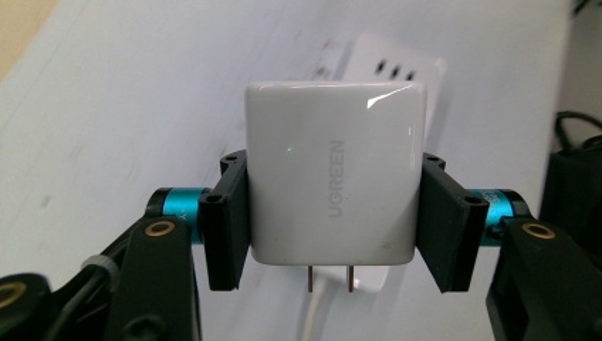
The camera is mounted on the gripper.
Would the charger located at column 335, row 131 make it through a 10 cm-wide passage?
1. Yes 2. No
1
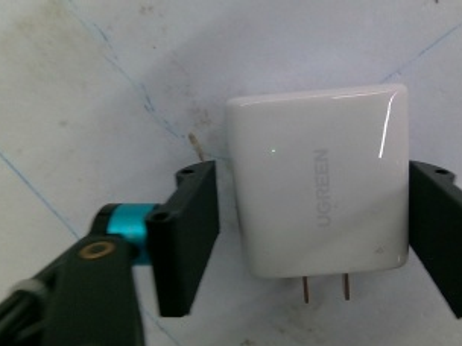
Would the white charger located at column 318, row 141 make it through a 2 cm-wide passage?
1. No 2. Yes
1
